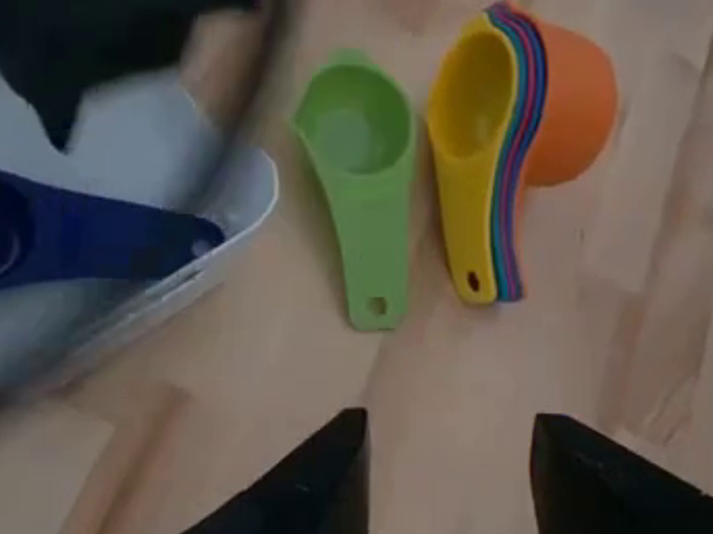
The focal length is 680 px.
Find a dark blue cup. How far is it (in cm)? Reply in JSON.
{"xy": [3, 229], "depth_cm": 26.4}
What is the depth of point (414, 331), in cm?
34.0
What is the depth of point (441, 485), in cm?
32.4
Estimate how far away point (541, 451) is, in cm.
10.1
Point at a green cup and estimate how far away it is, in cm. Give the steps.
Location: (352, 146)
Opposite edges: (334, 58), (406, 310)
Span in pixels = √((406 - 334)² + (310 - 58)²) = 262 px
True span ≈ 12.6 cm
Depth = focal length × true span / span in pixels = 680 × 12.6 / 262 = 32.7 cm
